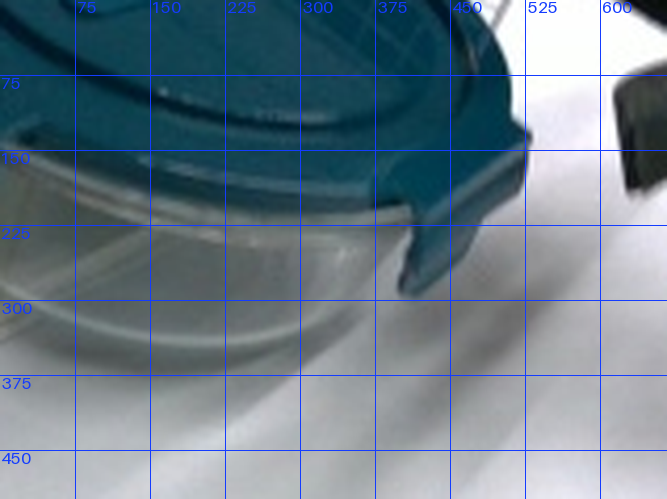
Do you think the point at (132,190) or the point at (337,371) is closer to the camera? point at (132,190)
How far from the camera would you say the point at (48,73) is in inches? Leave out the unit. 7.1
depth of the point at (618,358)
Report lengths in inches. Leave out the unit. 11.3
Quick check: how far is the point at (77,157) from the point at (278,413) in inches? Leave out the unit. 3.5
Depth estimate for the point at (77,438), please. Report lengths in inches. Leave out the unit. 7.9
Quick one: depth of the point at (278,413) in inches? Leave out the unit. 8.9
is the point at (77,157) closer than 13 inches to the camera Yes
